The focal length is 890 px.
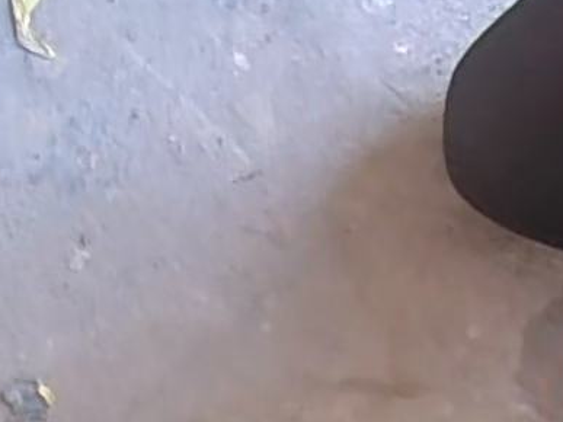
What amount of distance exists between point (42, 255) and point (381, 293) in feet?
0.75

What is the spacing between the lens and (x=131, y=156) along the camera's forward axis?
0.61 m

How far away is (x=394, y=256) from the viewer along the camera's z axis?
0.62 meters

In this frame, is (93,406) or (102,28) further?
(102,28)

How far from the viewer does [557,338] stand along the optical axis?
0.62m

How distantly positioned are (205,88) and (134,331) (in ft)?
0.59

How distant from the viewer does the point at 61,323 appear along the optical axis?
1.853 feet

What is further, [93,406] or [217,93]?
[217,93]

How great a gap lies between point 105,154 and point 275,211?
0.12 metres

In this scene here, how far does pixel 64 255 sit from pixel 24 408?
10.3 centimetres

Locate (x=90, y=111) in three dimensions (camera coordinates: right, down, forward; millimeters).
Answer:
(-133, -70, 612)

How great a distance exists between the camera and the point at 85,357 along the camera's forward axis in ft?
1.85

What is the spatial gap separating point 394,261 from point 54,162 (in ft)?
0.79

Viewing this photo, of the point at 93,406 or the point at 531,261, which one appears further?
the point at 531,261

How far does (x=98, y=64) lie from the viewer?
0.62m

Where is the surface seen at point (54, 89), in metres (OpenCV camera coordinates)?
(-0.159, -0.086, 0.614)

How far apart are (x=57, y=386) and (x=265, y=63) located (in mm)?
267

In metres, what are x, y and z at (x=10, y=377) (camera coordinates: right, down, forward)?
(-0.173, 0.107, 0.555)

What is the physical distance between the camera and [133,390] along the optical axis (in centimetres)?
56.4

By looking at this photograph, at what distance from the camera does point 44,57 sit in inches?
24.27

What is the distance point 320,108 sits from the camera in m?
0.64
